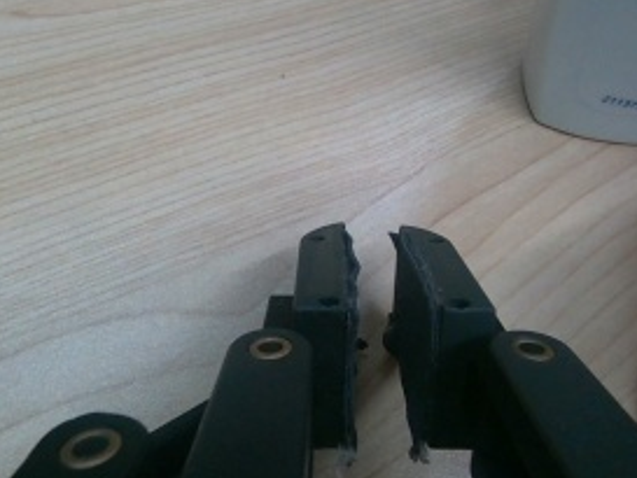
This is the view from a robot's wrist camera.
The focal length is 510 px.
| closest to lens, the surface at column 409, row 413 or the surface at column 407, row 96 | the surface at column 409, row 413 |
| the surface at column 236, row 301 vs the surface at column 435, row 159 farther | the surface at column 435, row 159 |
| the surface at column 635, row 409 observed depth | 0.107 m |
